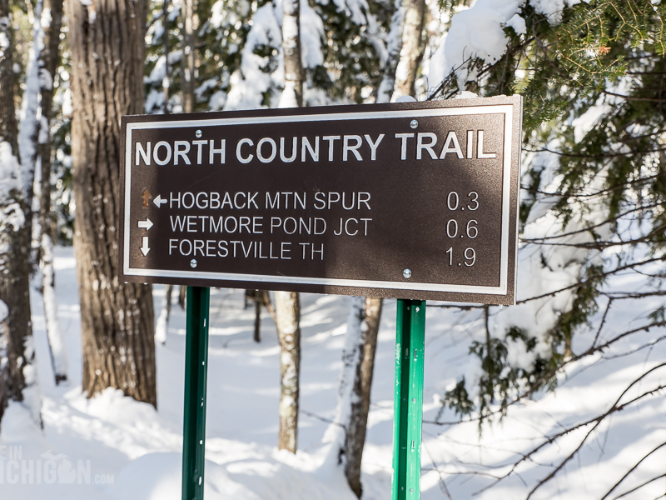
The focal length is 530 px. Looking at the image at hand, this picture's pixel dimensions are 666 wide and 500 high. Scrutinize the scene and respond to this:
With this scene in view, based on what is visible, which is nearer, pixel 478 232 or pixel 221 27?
pixel 478 232

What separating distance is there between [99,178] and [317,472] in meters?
3.30

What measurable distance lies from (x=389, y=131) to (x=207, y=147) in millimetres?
740

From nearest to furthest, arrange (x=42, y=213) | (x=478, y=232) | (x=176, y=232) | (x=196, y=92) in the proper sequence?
(x=478, y=232) → (x=176, y=232) → (x=42, y=213) → (x=196, y=92)

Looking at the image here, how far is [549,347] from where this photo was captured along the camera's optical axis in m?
4.17

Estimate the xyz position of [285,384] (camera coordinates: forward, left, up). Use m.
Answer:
(5.39, 0.48, -1.36)

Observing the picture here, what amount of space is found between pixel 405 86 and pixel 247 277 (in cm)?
309

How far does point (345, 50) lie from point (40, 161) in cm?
546

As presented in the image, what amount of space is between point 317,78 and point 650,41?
25.3 feet

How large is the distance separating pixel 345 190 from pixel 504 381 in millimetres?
2946

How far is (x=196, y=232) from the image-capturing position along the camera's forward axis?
215 centimetres

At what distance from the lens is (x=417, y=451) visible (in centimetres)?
195

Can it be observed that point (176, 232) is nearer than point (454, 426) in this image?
Yes

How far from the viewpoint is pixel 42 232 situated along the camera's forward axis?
815 centimetres

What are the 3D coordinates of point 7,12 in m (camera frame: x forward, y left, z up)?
(3.97, 2.44, 1.78)

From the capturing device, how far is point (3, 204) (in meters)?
3.88

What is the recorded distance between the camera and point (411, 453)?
1.94 metres

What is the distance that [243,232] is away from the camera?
2.08 meters

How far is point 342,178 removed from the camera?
6.44 ft

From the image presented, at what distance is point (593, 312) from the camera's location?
3866 millimetres

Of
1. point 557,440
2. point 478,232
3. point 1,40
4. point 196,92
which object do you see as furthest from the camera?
point 196,92

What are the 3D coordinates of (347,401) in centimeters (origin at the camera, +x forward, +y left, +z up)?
(521, -14, -148)
